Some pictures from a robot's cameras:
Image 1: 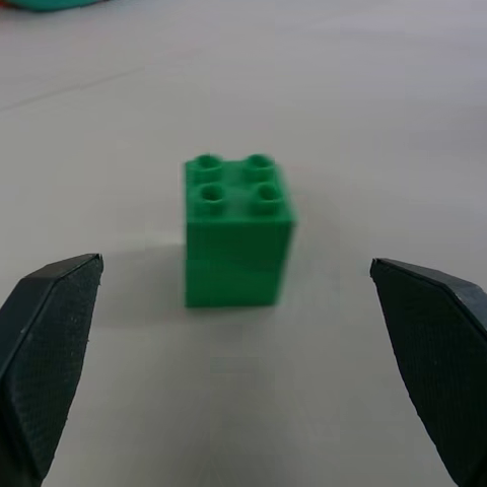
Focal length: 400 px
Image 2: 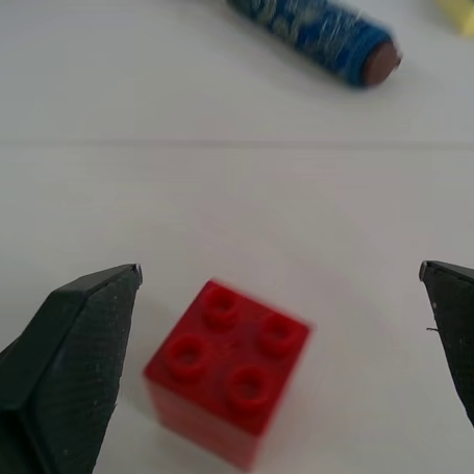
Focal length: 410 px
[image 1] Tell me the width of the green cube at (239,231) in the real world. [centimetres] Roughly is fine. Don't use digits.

three centimetres

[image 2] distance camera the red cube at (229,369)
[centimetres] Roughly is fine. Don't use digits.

ten centimetres

